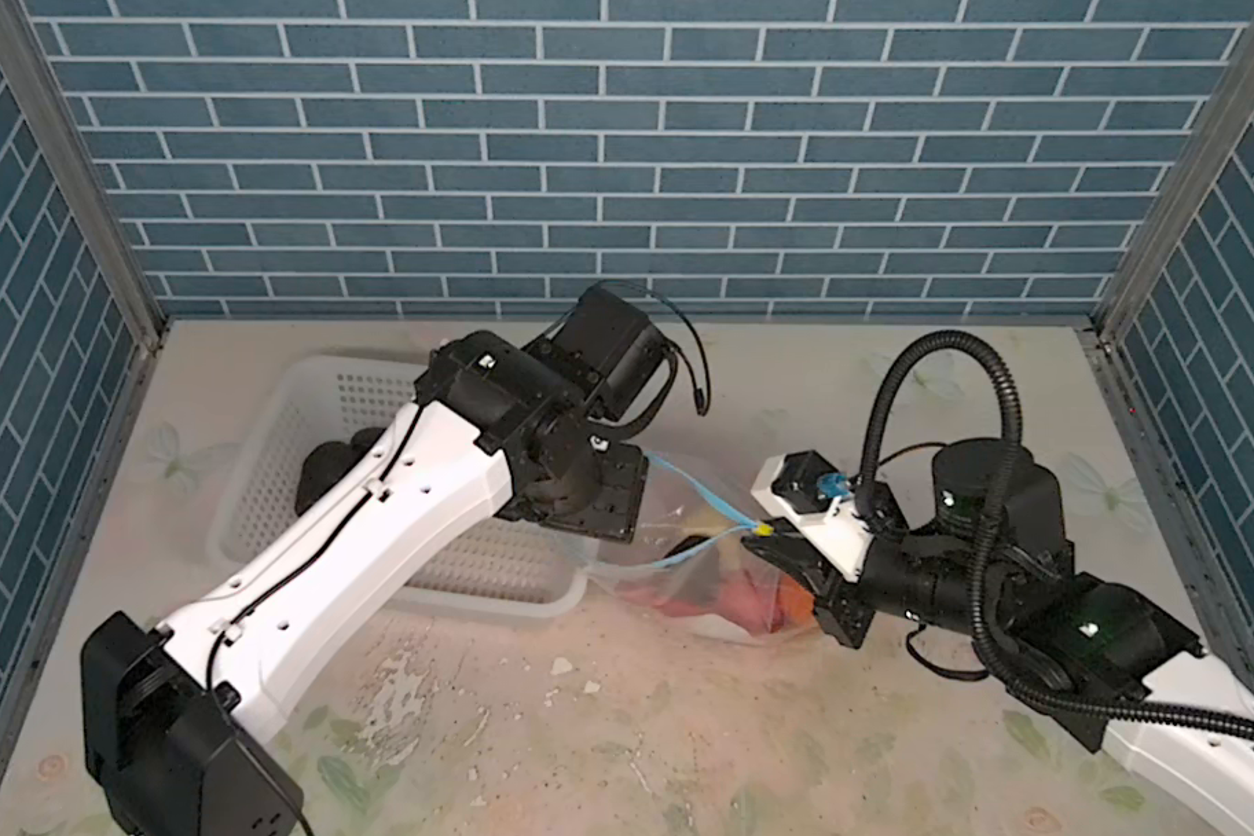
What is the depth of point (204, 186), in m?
1.121
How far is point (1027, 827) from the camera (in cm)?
86.3
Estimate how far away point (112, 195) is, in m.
1.124
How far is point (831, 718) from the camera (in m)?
0.925
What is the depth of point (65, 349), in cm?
109.4
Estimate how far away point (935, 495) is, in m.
0.598
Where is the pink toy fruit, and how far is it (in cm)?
(755, 596), 79.1 cm
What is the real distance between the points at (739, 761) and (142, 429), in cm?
73.8
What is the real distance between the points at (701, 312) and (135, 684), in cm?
87.8
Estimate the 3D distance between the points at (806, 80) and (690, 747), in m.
0.656
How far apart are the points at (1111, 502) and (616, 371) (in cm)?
71.7
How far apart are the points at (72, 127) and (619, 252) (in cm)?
59.8
